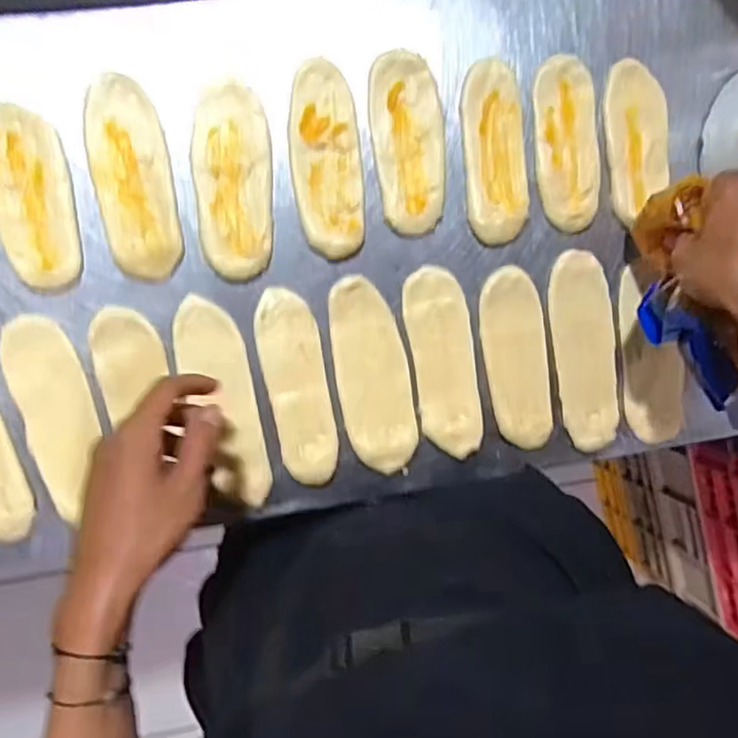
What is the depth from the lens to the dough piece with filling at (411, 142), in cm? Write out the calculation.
Opposite edges: (399, 49), (416, 235)
True size parallel to the image plane ≈ 16.1 cm
Apparent size = sqrt((416 - 399)^2 + (235 - 49)^2) = 187 px
Focal length ≈ 630 px
Depth = focal length * true size / apparent size = 630 * 16.1 / 187 = 54.2 cm
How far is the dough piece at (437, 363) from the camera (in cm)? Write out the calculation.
Opposite edges: (427, 266), (460, 459)
True size parallel to the image plane ≈ 17.6 cm
Apparent size = sqrt((460 - 427)^2 + (459 - 266)^2) = 196 px
Depth = focal length * true size / apparent size = 630 * 17.6 / 196 = 56.6 cm
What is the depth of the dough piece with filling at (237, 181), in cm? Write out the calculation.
Opposite edges: (230, 82), (233, 280)
True size parallel to the image plane ≈ 16.7 cm
Apparent size = sqrt((233 - 230)^2 + (280 - 82)^2) = 198 px
Depth = focal length * true size / apparent size = 630 * 16.7 / 198 = 53.1 cm
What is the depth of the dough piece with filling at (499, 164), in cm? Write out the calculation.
Opposite edges: (487, 58), (500, 245)
True size parallel to the image plane ≈ 16.5 cm
Apparent size = sqrt((500 - 487)^2 + (245 - 58)^2) = 187 px
Depth = focal length * true size / apparent size = 630 * 16.5 / 187 = 55.6 cm
